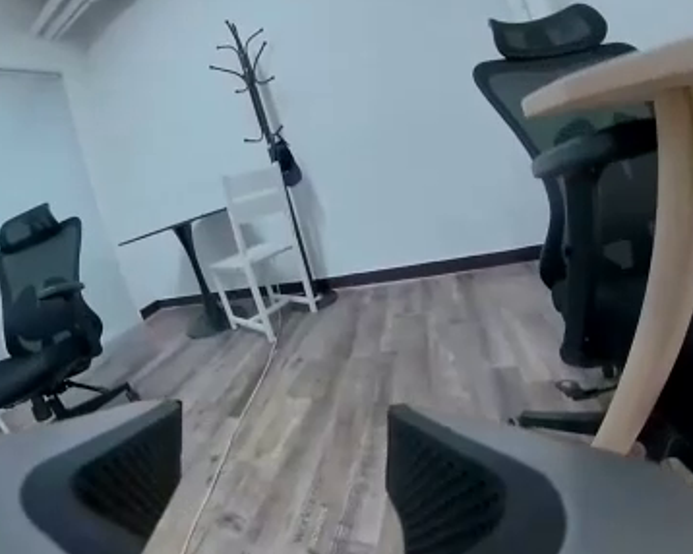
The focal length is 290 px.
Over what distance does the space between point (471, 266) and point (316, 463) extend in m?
1.423

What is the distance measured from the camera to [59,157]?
1544 millimetres

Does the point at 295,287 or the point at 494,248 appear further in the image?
the point at 295,287

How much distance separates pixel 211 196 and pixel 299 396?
1503 mm

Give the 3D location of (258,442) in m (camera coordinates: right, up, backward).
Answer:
(-0.258, -0.530, -0.835)

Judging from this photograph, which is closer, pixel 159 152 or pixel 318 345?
pixel 318 345

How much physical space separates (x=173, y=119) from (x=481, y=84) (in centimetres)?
196.4

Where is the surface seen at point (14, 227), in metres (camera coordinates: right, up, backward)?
(-1.534, 0.222, -0.821)

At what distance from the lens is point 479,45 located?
1.297 meters

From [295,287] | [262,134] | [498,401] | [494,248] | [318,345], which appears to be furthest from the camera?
[295,287]

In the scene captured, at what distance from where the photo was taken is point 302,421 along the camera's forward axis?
0.910m

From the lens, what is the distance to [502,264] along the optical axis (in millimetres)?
1719

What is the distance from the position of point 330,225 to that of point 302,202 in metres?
0.222

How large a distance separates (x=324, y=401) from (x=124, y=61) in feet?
9.026

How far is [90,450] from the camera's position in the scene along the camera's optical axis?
4.1 centimetres

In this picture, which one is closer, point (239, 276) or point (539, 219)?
point (539, 219)

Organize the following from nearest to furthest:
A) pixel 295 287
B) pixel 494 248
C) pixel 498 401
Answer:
pixel 498 401 < pixel 494 248 < pixel 295 287

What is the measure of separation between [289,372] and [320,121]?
136.6cm

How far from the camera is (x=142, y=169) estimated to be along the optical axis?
1.855 metres

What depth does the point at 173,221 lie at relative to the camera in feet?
6.486

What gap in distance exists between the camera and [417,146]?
61.45 inches

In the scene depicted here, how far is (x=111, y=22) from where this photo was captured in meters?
1.428

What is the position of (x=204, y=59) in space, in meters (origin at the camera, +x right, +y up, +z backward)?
(-0.872, 1.453, -1.494)
